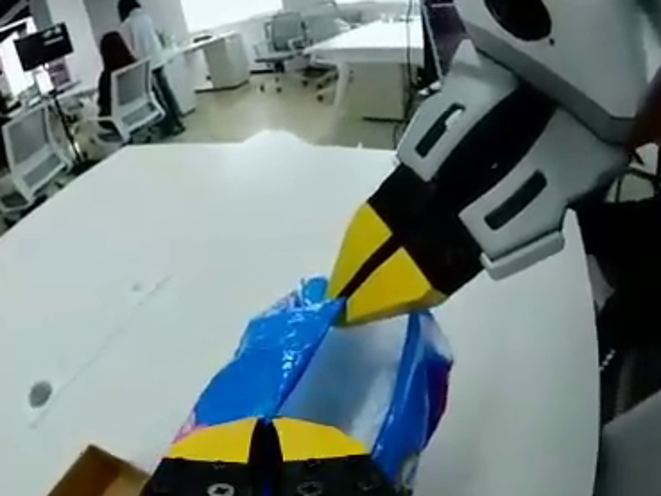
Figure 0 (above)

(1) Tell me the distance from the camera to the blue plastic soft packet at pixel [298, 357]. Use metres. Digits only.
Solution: 0.14
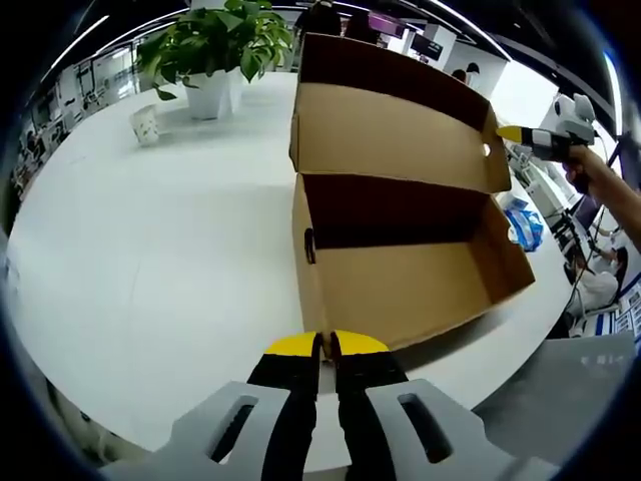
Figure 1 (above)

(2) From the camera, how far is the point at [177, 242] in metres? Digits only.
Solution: 0.22
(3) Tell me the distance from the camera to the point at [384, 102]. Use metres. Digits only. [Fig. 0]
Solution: 2.86
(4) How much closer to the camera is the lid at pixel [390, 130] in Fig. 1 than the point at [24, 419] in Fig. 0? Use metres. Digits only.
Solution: 0.10
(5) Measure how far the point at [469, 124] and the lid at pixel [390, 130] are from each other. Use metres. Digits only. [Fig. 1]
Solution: 0.17
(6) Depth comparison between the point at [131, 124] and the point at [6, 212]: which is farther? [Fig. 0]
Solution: point at [131, 124]
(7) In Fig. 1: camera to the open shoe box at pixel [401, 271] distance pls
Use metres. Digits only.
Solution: 0.23
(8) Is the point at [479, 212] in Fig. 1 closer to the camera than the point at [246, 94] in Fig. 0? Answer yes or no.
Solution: Yes
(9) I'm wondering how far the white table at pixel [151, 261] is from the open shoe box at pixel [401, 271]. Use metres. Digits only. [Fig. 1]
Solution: 0.30
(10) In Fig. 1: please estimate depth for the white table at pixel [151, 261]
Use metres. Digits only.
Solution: 0.19
